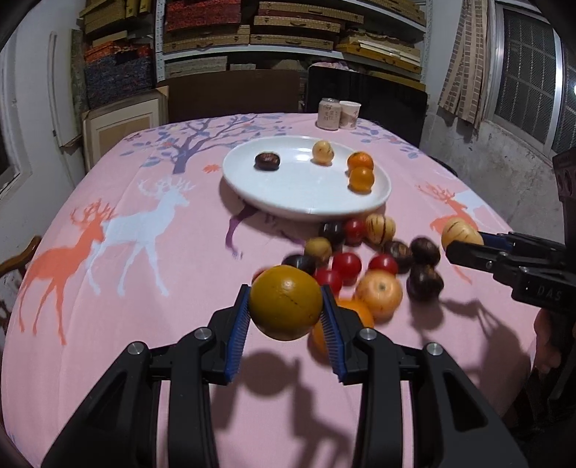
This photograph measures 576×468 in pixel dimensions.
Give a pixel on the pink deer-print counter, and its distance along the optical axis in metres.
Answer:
(140, 288), 0.186 metres

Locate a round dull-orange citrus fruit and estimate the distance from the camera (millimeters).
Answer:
[286,302], 95 millimeters

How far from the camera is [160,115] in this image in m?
1.078

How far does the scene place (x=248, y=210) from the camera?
0.293m

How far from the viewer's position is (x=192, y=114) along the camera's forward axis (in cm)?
117.4

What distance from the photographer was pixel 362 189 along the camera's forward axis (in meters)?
0.327

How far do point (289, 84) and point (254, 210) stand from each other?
51.27 inches

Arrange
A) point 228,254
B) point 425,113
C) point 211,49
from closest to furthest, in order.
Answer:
point 228,254 → point 211,49 → point 425,113

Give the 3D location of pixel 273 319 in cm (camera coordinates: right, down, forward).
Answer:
(-0.6, 3.7, 9.5)

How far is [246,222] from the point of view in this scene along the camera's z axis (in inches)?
10.90

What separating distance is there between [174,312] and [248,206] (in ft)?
0.558

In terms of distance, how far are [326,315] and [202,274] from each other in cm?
15.3

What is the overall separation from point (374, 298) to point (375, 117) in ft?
5.160

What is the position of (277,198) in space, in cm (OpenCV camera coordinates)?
(-1.4, -4.8, 30.5)

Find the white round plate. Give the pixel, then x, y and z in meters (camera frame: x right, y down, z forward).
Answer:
(288, 192), at (0.001, -0.060, 0.320)

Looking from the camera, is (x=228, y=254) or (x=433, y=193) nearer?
(x=228, y=254)

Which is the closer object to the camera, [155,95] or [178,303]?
[178,303]

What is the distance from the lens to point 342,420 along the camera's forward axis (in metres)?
0.118

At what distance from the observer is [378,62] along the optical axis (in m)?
1.176

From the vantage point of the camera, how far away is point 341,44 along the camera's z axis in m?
1.091
